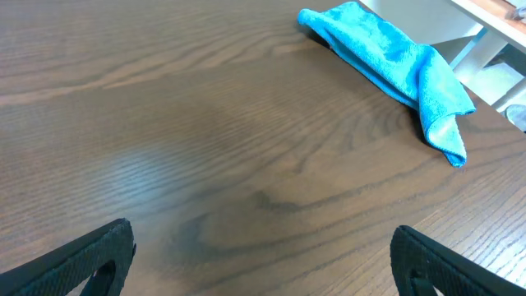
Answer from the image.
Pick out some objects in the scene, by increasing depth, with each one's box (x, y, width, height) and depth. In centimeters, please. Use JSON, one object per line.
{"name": "blue cloth", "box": [298, 2, 177, 165], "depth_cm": 36.4}
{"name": "white desk", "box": [450, 0, 76, 112], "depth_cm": 61.8}

